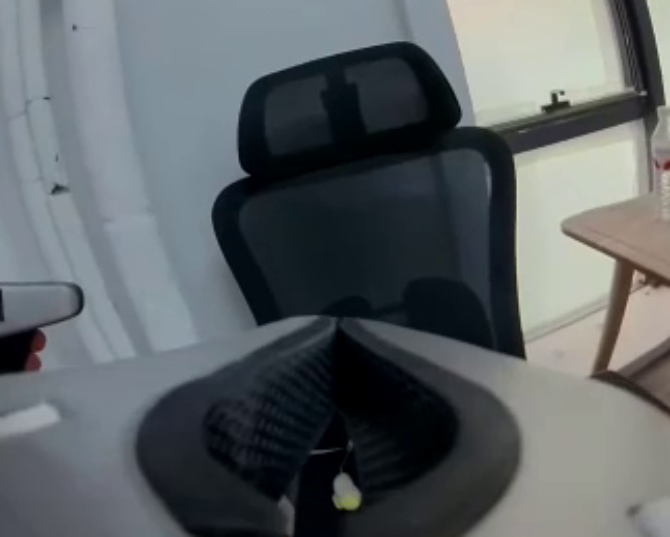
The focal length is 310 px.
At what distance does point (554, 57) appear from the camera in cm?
76.8

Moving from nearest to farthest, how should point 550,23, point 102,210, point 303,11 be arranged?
point 102,210 < point 303,11 < point 550,23

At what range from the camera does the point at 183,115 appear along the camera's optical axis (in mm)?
569

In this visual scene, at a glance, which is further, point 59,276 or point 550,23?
point 550,23

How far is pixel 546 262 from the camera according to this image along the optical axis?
3.594ft

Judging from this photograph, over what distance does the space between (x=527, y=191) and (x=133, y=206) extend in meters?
1.121

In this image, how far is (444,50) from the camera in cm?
49.1

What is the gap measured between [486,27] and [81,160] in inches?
44.10

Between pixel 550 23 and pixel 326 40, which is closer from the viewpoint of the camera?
pixel 326 40

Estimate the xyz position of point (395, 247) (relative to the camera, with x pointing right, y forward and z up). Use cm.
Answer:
(10.0, 52.5, 3.2)

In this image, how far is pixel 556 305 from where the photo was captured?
1.196m

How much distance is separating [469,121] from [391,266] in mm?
339

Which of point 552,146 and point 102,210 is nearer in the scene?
point 102,210

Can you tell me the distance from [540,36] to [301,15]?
85.3 cm

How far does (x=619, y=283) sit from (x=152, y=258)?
961 mm

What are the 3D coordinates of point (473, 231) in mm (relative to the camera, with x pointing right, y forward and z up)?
(235, 509, 54)

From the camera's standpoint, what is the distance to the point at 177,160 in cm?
61.2

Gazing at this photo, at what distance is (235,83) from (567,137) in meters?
1.041

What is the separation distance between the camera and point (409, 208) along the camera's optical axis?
1.670ft

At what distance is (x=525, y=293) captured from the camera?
45.35 inches

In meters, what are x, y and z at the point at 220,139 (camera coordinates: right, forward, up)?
(-0.244, 0.595, 0.258)

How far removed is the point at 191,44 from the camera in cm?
50.2

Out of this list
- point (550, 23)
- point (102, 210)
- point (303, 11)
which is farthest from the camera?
point (550, 23)
